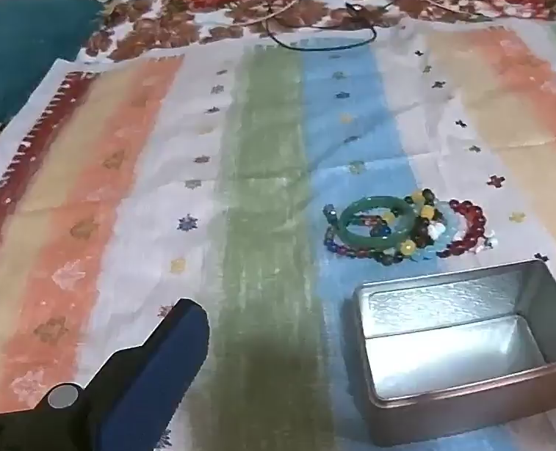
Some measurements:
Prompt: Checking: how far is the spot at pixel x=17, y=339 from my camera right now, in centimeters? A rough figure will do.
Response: 38 centimeters

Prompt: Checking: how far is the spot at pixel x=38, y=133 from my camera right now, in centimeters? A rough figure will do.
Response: 69 centimeters

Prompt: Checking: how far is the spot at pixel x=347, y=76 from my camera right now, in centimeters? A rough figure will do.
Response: 65 centimeters

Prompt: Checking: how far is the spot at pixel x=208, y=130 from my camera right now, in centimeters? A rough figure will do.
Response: 60 centimeters

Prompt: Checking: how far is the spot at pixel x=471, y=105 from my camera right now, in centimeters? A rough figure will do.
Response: 55 centimeters

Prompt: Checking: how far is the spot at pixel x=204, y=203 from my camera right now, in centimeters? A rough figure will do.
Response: 49 centimeters

